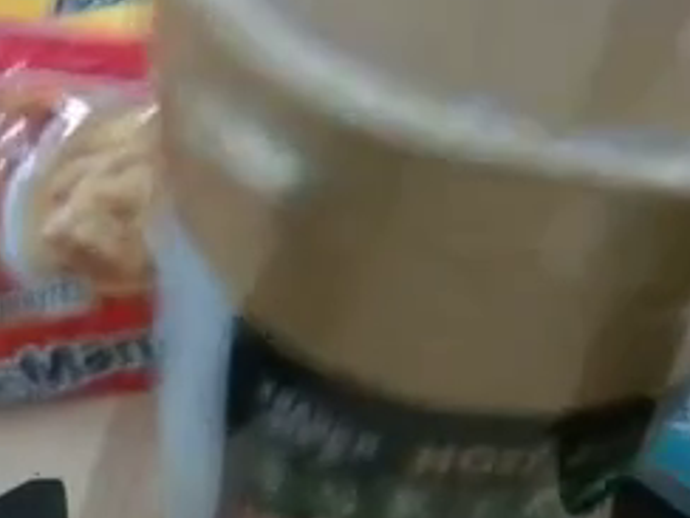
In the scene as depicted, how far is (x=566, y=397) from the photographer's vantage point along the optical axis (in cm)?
7.5

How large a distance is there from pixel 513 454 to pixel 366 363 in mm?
17

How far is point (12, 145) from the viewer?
15.7 cm

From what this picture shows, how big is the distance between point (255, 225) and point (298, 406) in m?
0.019

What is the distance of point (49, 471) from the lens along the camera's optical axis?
155 mm

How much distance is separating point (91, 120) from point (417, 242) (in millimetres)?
108

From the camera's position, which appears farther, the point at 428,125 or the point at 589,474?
the point at 589,474

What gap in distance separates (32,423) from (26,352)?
0.056 ft

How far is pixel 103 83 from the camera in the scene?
0.164 m

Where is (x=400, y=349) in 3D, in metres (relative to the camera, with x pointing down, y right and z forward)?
(0.007, 0.004, 0.071)

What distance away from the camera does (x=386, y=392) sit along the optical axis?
75 millimetres

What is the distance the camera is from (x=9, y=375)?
152 mm

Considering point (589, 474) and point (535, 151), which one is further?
point (589, 474)

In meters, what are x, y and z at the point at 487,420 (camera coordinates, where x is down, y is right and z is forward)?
(0.013, 0.012, 0.076)

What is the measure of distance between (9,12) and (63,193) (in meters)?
0.057

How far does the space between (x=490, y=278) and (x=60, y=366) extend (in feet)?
0.352

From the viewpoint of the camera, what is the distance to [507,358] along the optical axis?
0.231 ft

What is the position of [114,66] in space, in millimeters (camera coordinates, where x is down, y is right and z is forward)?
(-34, -42, 167)

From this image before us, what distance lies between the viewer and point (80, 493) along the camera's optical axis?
0.153 m

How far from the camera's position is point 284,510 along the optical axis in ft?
0.299
